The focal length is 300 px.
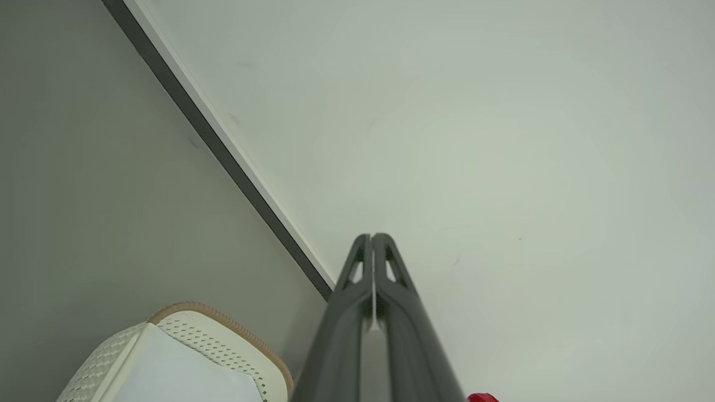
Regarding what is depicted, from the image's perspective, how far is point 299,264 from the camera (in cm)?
89.2

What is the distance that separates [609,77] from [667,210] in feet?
1.221

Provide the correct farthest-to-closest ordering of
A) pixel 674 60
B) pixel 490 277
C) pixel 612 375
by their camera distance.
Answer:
pixel 612 375, pixel 490 277, pixel 674 60

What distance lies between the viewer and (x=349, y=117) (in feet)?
2.121

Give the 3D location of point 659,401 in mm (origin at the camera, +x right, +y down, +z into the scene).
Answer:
(1200, 796, 1056)

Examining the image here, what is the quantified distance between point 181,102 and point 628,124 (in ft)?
3.027

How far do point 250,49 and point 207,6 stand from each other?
0.327ft

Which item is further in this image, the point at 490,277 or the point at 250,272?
the point at 490,277

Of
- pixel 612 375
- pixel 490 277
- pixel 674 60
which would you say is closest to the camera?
pixel 674 60

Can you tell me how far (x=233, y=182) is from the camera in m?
0.762

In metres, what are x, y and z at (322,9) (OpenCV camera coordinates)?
(-0.062, -0.339, 0.549)

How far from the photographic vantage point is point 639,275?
2.484 feet

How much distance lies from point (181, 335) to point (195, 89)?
1.604ft

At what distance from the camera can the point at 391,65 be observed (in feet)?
1.908

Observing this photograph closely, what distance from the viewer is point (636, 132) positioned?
22.76 inches

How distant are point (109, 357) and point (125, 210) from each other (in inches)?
10.57

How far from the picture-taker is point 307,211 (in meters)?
0.793

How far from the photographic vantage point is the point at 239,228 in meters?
0.733

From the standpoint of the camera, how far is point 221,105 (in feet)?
2.195

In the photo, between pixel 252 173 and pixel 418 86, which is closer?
pixel 418 86

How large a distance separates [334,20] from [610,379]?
1.457 metres

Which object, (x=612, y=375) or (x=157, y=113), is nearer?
(x=157, y=113)

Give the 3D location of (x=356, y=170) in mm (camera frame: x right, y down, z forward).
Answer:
(-2, -71, 710)
